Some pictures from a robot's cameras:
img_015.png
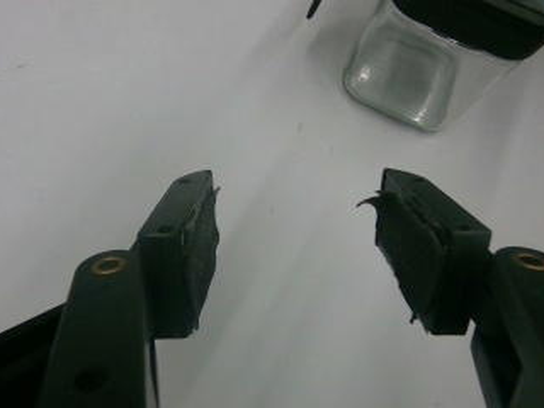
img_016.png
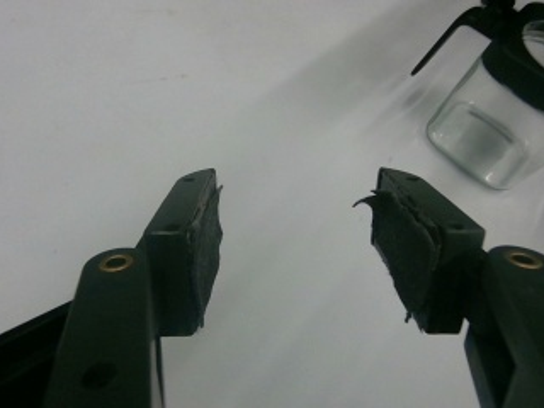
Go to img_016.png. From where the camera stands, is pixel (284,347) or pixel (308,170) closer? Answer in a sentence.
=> For pixel (284,347) versus pixel (308,170), closer to the camera is pixel (284,347).
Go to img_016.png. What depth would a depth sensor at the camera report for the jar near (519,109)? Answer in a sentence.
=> The jar near (519,109) appears at a camera distance of 206 mm.
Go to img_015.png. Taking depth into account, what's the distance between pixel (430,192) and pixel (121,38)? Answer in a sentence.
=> A string stretched from pixel (430,192) to pixel (121,38) would measure 201 mm.
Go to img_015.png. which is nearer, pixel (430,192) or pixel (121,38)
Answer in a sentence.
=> Checking pixel (430,192) against pixel (121,38), the one with less depth is pixel (430,192).
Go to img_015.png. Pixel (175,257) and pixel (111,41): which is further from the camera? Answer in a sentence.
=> Given pixel (175,257) and pixel (111,41), the farther one from the lens is pixel (111,41).
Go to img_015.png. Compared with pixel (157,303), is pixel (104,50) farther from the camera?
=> yes
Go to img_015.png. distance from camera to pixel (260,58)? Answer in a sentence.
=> The picture puts pixel (260,58) at a depth of 225 mm.
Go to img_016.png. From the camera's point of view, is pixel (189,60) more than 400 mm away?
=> no
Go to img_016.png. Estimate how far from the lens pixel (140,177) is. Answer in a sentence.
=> The camera's distance to pixel (140,177) comes out to 215 mm.
